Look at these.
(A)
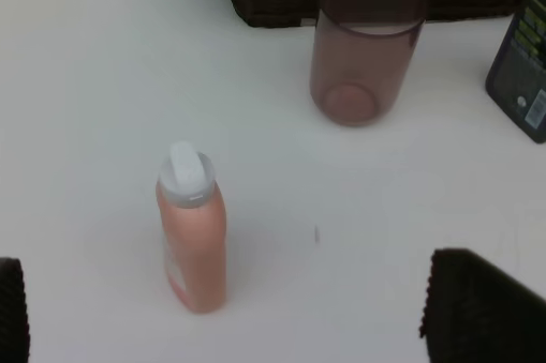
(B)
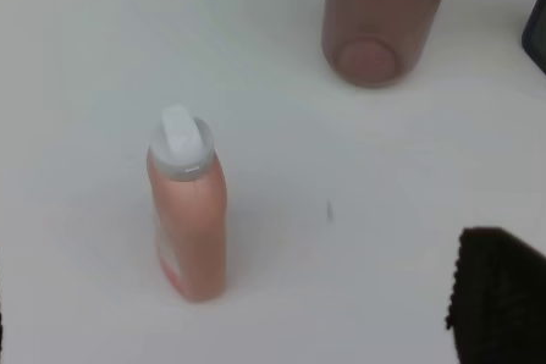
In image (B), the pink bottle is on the left.
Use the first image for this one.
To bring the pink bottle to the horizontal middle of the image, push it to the right.
